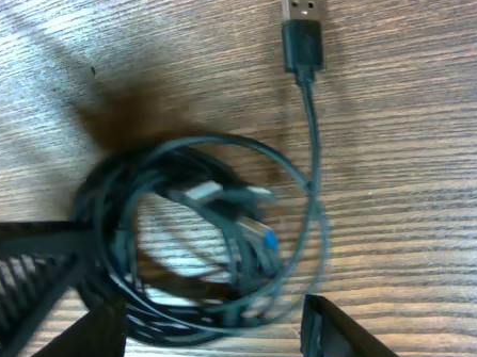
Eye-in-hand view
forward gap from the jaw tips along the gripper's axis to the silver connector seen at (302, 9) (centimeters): 7.4
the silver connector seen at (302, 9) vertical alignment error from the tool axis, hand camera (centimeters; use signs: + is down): -7.7
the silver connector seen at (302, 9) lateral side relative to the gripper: right
